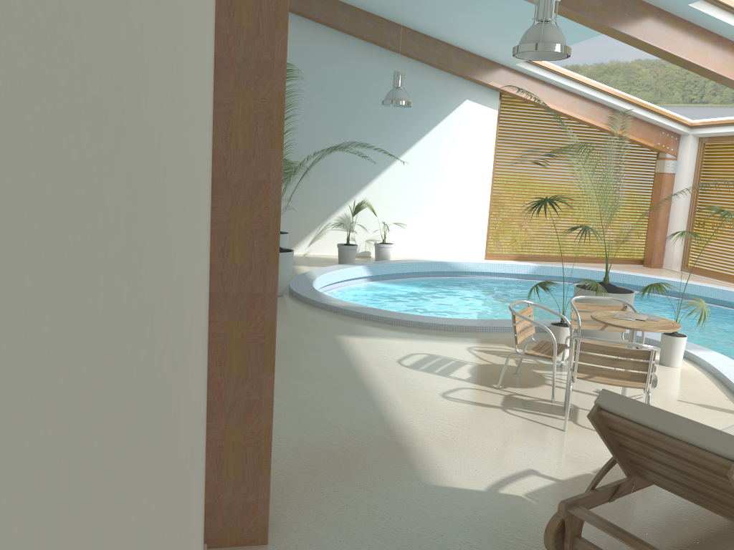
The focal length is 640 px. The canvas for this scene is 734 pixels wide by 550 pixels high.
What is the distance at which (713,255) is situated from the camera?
45.6 ft

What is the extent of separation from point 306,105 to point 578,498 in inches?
432

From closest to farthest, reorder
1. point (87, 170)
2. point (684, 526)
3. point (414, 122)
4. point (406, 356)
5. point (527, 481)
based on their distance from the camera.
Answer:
1. point (87, 170)
2. point (684, 526)
3. point (527, 481)
4. point (406, 356)
5. point (414, 122)

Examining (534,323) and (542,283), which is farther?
(542,283)

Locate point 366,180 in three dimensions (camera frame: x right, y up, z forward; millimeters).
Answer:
(-8, 1989, 13313)

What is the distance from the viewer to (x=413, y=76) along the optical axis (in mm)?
13161

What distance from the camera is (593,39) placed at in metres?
19.6

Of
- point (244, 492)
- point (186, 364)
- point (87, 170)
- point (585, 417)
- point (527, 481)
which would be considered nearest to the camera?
point (87, 170)

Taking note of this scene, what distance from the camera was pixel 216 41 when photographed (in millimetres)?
2632

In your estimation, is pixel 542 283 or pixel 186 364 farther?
pixel 542 283

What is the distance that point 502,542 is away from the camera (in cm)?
321

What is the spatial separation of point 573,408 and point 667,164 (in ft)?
36.4

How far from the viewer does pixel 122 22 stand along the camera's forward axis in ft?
1.32

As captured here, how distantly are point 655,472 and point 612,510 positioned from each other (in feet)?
2.11

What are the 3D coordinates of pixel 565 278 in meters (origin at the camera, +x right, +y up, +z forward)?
(4.22, -0.08, 13.52)

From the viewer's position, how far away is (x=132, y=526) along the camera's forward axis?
504 millimetres

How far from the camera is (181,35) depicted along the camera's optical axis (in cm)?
88

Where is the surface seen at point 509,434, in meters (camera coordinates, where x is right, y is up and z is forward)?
(1.02, -1.15, 4.58)

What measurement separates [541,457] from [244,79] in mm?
3056

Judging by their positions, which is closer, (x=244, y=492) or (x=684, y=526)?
(x=244, y=492)

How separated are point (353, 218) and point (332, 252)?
85cm

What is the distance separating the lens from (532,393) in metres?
5.49

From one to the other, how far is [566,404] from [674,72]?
1730 cm
